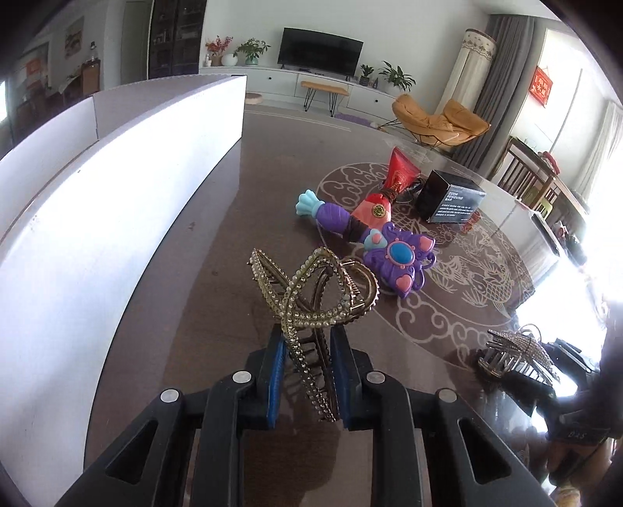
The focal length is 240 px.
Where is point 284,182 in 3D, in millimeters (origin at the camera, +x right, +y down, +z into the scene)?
(-24, -105, 271)

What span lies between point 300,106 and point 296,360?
2.836 metres

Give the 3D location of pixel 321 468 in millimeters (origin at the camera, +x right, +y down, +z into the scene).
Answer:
(10, 119, 109)

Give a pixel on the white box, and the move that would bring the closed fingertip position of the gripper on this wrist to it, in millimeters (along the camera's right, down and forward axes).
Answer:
(116, 203), offset (-116, -76, -20)

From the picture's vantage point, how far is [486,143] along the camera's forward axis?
1747mm

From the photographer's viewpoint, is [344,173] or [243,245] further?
[344,173]

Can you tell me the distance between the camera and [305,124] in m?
0.424

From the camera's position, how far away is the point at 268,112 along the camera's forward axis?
0.444 meters

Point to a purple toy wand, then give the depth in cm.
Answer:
(373, 238), 19.4 cm

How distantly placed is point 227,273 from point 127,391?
11.8 cm

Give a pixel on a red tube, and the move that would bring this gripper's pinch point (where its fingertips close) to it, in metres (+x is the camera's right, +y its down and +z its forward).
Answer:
(385,191), offset (0.088, -0.120, 0.111)

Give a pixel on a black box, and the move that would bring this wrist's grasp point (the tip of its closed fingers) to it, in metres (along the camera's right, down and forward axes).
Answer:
(451, 197), offset (0.184, -0.127, 0.119)

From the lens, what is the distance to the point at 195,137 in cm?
19.1

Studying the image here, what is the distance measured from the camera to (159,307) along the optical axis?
5.97 inches

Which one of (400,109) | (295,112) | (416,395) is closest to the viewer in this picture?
(416,395)

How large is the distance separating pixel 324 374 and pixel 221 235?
0.147 meters

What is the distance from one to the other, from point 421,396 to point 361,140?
47.0 centimetres

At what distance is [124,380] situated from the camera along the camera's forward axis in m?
0.114

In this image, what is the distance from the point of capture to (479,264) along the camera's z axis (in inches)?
10.12

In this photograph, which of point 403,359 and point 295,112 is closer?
point 403,359

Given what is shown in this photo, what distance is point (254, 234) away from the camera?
0.694 feet
